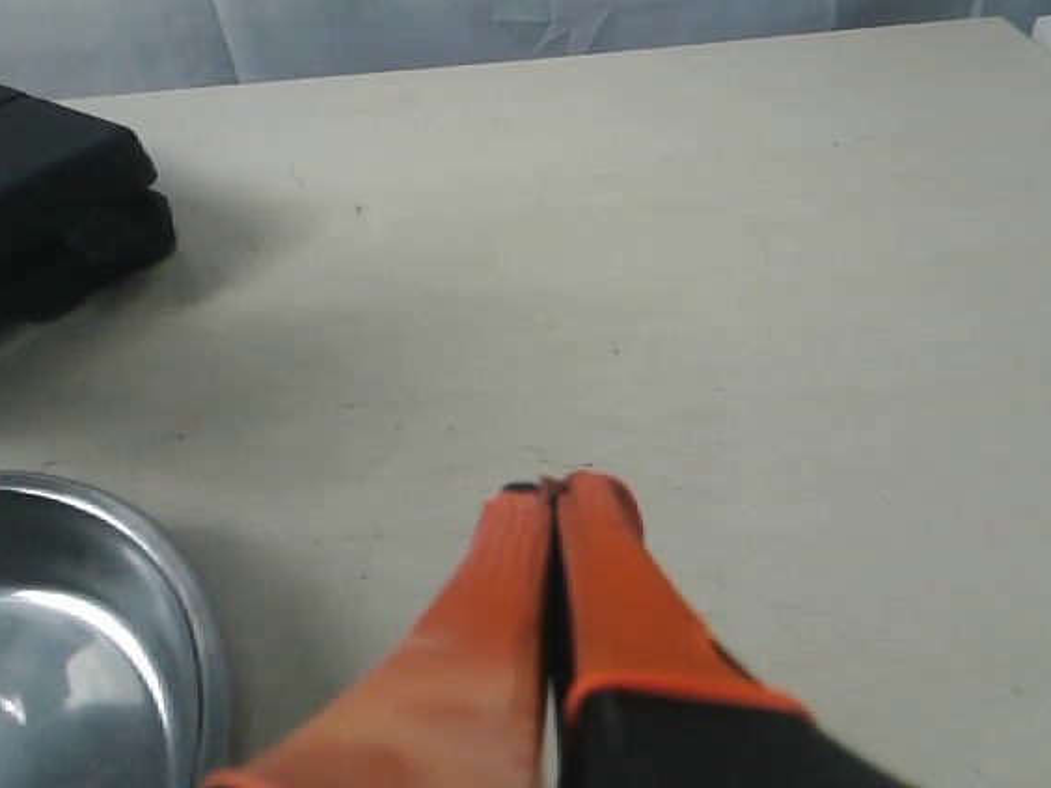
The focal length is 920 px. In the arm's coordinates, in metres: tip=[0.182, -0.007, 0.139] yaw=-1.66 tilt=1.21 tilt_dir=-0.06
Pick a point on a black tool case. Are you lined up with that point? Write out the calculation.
Black tool case: at (68, 218)
Spot straight below the gripper: below the picture
Offset right in the picture ≈ -0.238 m
Offset up in the picture ≈ 0.284 m
Picture right, in the arm's axes = (cos(yaw), sin(yaw)) = (cos(-1.66), sin(-1.66)) = (-0.089, -0.996)
Picture up, in the arm's axes = (-sin(yaw), cos(yaw)) = (0.996, -0.089)
Move = offset right × picture right + offset up × picture up = -0.238 × (-0.089, -0.996) + 0.284 × (0.996, -0.089) = (0.304, 0.212) m
Target = tip + move = (0.182, -0.007) + (0.304, 0.212) = (0.486, 0.205) m
Length of the move = √(0.304² + 0.212²) = 0.371 m
Lined up (within 0.02 m)? 0.371 ≥ 0.02, so no
